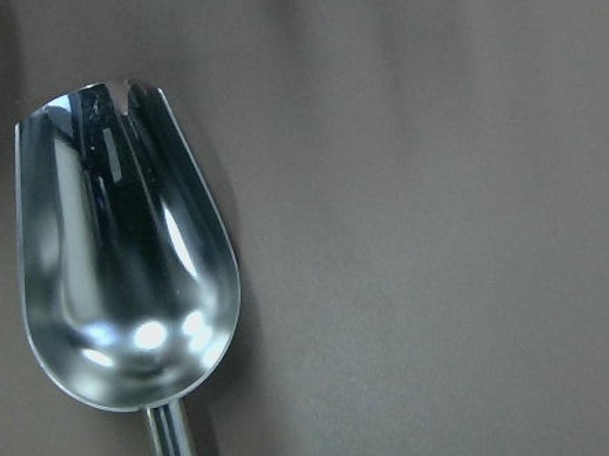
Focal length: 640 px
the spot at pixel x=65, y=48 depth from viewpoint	29.9 centimetres
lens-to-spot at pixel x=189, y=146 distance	30.6 centimetres
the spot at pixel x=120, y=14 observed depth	29.6 centimetres
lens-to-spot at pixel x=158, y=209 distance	29.0 centimetres
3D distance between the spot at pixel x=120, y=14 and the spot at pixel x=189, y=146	7.0 centimetres
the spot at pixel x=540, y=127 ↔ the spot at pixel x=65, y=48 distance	23.1 centimetres
